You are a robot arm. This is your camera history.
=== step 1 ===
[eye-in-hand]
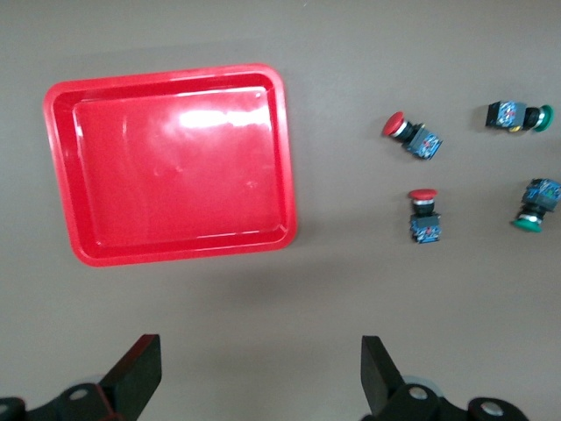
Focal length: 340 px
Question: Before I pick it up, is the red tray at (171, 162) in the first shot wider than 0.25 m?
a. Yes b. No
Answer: a

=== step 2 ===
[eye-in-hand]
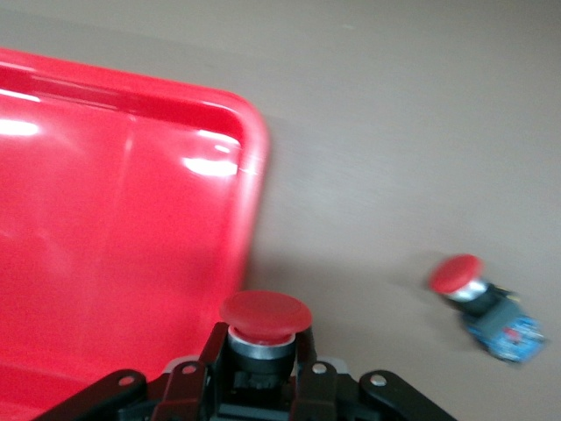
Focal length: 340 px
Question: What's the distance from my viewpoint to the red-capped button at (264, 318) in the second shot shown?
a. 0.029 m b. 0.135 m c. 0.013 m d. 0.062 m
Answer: b

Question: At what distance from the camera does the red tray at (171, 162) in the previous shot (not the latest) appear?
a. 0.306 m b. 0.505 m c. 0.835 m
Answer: b

